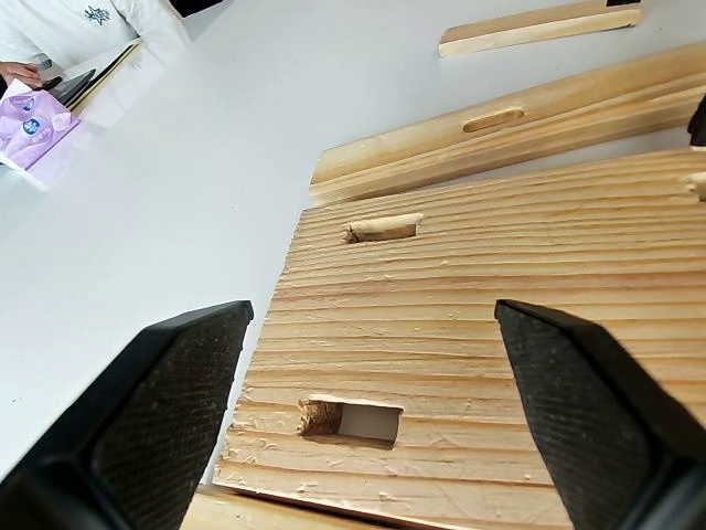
What's the depth to point (209, 329)? Answer in cm. No need to be exact.

Roughly 8 centimetres from the viewpoint.

Camera distance of point (629, 21)? Answer in cm. No need to be exact.

21 centimetres or so.

closer to camera: point (525, 183) or point (424, 374)?

Going with point (424, 374).

I'd like to know the distance between point (424, 374) and point (209, 329). Answer in cm. No need to be exact.

I'd say 8 centimetres.

I need the actual distance from point (609, 301) to point (525, 183), not the on-screen one. Answer in cm. No need to be exact.

Looks like 7 centimetres.

